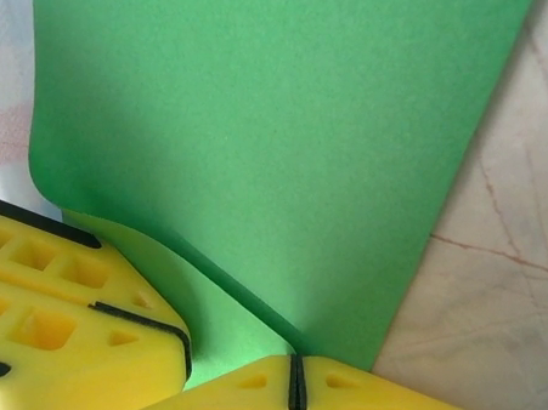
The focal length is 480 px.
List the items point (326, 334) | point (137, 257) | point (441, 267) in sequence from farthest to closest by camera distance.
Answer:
point (137, 257) > point (326, 334) > point (441, 267)

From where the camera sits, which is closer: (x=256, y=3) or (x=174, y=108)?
(x=256, y=3)

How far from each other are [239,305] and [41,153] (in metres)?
0.074

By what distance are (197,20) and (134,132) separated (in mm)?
33

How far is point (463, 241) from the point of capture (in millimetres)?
62

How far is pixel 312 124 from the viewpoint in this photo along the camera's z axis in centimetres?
7.0

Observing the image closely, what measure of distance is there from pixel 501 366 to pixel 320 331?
0.032 meters

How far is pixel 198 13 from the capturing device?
77 mm

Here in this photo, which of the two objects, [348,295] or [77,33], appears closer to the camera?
[348,295]

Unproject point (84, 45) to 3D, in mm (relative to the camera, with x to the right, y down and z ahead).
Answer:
(-40, -34, 101)

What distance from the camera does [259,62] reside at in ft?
0.237

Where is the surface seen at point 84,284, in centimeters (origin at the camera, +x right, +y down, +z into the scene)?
(-4.7, 2.0, 12.0)

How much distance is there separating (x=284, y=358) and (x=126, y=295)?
44mm

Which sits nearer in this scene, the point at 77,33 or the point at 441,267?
the point at 441,267

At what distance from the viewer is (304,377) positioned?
0.261 feet

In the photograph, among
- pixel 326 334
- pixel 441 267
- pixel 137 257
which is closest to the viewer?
pixel 441 267

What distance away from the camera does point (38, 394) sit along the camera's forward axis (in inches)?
3.23

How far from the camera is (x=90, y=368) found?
89mm

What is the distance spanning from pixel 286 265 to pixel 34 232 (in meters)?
0.070

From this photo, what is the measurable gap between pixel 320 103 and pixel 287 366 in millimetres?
46

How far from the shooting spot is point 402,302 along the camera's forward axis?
0.072m

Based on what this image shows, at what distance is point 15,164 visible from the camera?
0.494ft

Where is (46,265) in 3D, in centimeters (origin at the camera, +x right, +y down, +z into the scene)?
(-5.6, 1.5, 11.9)
